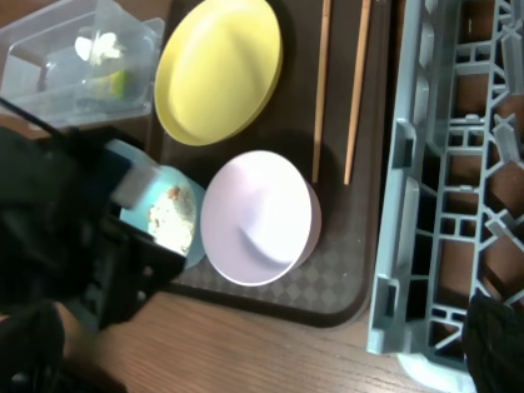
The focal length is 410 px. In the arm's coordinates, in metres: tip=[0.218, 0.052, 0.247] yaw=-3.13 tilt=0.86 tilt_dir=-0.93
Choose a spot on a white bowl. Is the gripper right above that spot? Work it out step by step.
White bowl: at (260, 213)
Spot straight below the gripper: (450, 298)
Gap right in the image ≈ -0.163 m
Gap up in the image ≈ 0.076 m
Image right, in the arm's axes = (cos(yaw), sin(yaw)) = (cos(-3.13), sin(-3.13)) = (-1.000, -0.012)
Image up, in the arm's axes = (-sin(yaw), cos(yaw)) = (0.012, -1.000)
Move = gap right × image right + gap up × image up = -0.163 × (-1.000, -0.012) + 0.076 × (0.012, -1.000) = (0.164, -0.074) m
Target = tip + move = (0.218, 0.052) + (0.164, -0.074) = (0.382, -0.022) m
Distance to move = √(0.164² + (-0.074)²) = 0.180 m
Lined up (within 0.02 m)? 0.180 ≥ 0.02, so no
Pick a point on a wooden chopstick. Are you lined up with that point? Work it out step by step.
Wooden chopstick: at (354, 109)
Spot straight below the gripper: (450, 298)
Gap right in the image ≈ -0.064 m
Gap up in the image ≈ 0.162 m
Image right, in the arm's axes = (cos(yaw), sin(yaw)) = (cos(-3.13), sin(-3.13)) = (-1.000, -0.012)
Image up, in the arm's axes = (-sin(yaw), cos(yaw)) = (0.012, -1.000)
Move = gap right × image right + gap up × image up = -0.064 × (-1.000, -0.012) + 0.162 × (0.012, -1.000) = (0.066, -0.161) m
Target = tip + move = (0.218, 0.052) + (0.066, -0.161) = (0.284, -0.109) m
Distance to move = √(0.066² + (-0.161)²) = 0.174 m
Lined up (within 0.02 m)? 0.174 ≥ 0.02, so no
